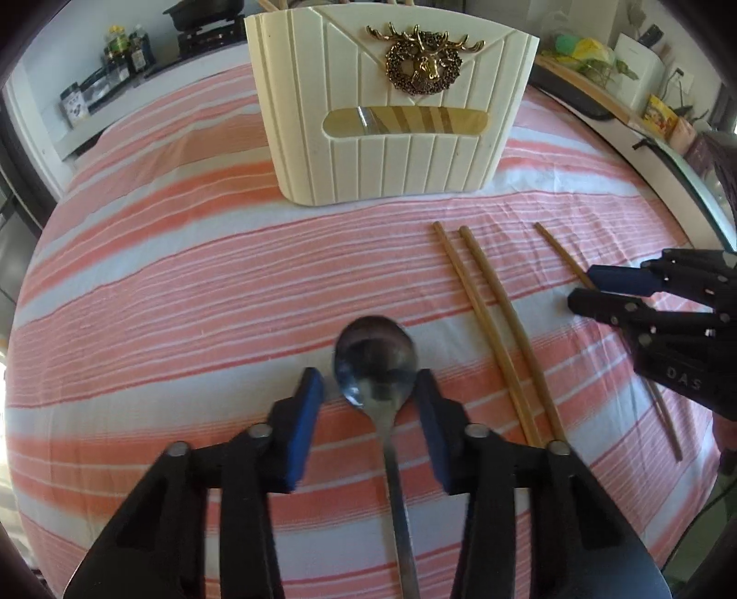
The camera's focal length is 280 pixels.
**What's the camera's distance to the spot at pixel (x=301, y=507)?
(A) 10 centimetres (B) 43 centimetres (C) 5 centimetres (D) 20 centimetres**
A

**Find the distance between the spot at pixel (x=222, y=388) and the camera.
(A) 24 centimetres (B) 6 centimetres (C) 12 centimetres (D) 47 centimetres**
C

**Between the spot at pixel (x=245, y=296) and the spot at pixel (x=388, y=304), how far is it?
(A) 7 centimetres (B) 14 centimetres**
A

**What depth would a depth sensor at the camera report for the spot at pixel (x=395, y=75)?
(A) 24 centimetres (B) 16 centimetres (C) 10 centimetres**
C

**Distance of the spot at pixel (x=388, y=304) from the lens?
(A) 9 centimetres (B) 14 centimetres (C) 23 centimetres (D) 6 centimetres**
B

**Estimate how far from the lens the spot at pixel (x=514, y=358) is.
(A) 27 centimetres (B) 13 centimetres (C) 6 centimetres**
B

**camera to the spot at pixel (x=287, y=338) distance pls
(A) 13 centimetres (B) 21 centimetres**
A

